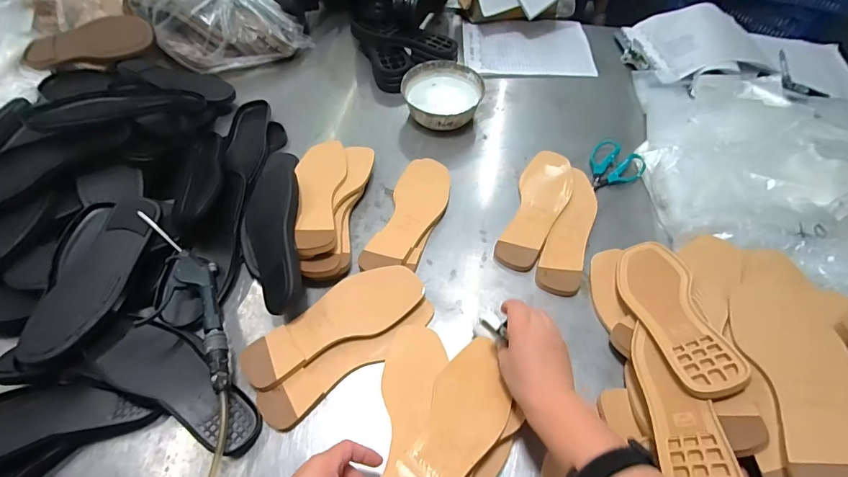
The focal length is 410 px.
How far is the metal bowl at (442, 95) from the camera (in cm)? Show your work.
Opposite edges: (400, 92), (485, 92)
Real size ≈ 16.1 cm
Size in the image = 485 - 400 = 85 px
Depth = focal length × real size / size in the image = 410 × 16.1 / 85 = 77.7 cm
